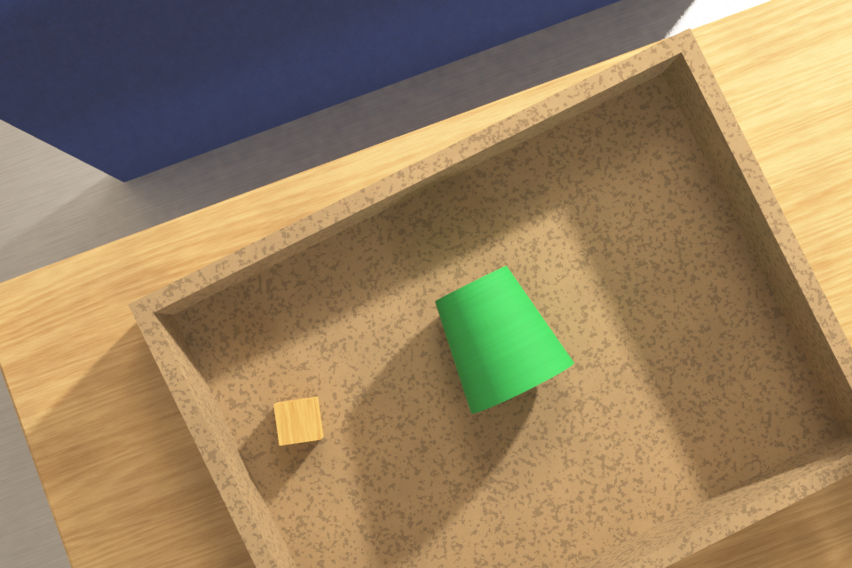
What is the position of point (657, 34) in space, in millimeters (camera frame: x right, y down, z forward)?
(298, -322, 1761)

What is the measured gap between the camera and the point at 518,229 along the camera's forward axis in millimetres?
943

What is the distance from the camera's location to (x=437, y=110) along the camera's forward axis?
69.17 inches

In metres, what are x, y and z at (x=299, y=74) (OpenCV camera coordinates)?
(-0.139, -0.231, 1.503)

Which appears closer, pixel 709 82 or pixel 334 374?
pixel 709 82

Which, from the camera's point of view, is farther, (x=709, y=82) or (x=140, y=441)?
(x=140, y=441)

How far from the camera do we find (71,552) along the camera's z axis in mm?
937

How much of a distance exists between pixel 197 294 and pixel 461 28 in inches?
30.53

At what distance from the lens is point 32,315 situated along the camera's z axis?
3.093 feet

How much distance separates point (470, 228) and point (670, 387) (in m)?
0.175

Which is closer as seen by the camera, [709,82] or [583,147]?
[709,82]

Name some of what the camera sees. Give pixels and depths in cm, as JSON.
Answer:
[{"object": "cup", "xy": [499, 340], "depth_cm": 87.0}]

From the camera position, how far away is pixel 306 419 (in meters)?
0.910

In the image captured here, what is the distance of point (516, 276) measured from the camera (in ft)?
3.089

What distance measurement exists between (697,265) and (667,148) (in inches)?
3.29

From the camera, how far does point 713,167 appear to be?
3.067 ft

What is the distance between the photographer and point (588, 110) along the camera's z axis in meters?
0.946

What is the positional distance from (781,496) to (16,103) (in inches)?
29.11
